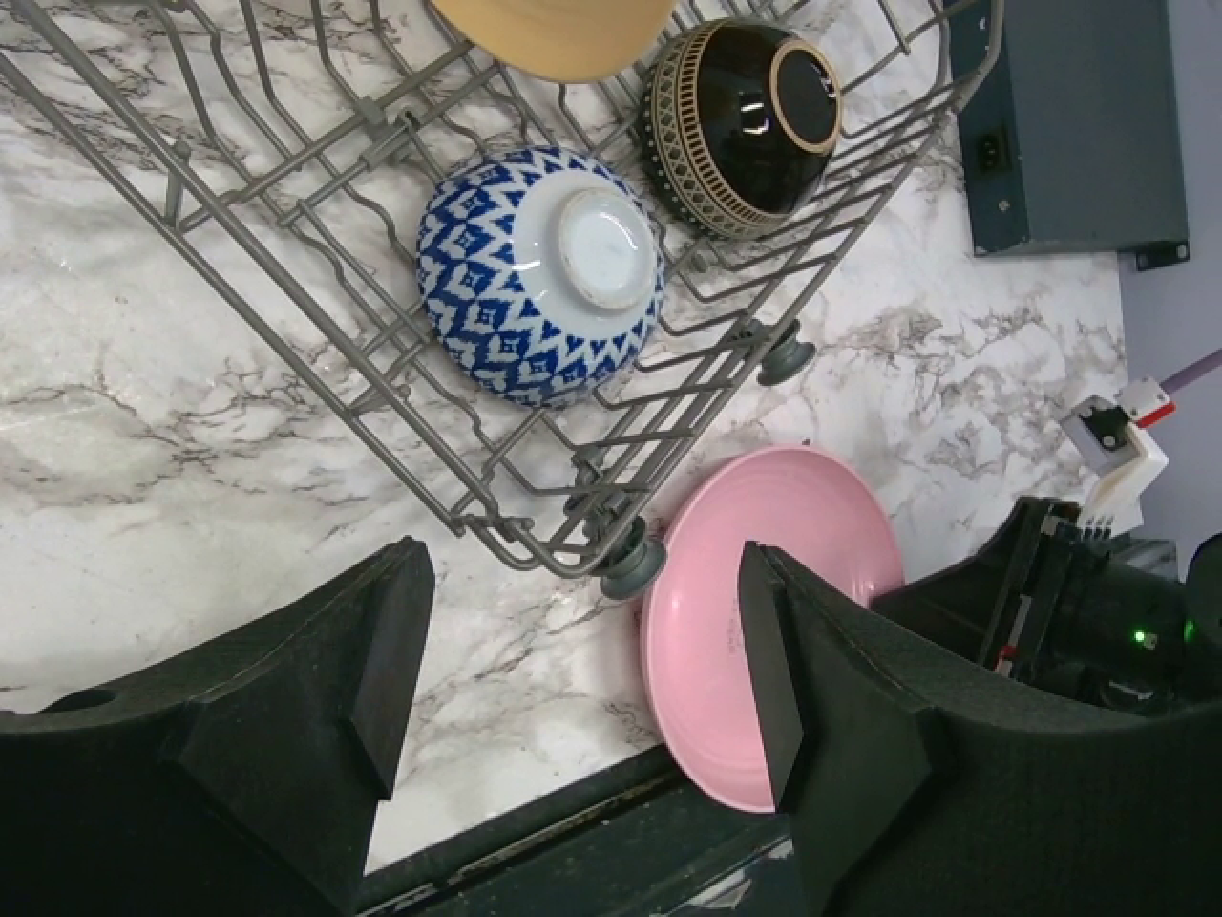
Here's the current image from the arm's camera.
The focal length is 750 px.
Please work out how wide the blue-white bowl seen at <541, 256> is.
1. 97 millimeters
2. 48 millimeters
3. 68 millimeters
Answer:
1
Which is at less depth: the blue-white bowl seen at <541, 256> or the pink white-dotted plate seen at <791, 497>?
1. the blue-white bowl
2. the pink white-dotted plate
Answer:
1
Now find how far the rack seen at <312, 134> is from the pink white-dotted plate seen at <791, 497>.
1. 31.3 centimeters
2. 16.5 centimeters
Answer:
1
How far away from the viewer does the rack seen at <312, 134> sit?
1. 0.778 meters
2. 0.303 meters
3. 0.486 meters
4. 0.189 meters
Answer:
2
